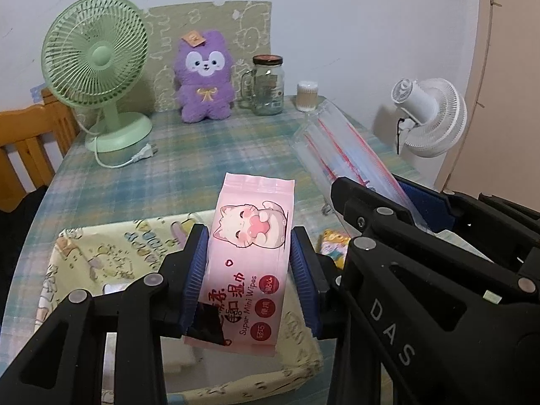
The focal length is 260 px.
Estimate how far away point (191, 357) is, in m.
0.18
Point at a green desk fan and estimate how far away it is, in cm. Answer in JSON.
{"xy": [95, 48], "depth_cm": 35.4}
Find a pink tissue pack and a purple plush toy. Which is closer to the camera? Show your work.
Pink tissue pack: pixel (249, 233), depth ≈ 11.9 cm
Purple plush toy: pixel (202, 68), depth ≈ 55.3 cm
Comparison: 11.9 < 55.3
Answer: pink tissue pack
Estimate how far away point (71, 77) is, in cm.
35.3
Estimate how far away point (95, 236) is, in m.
0.20
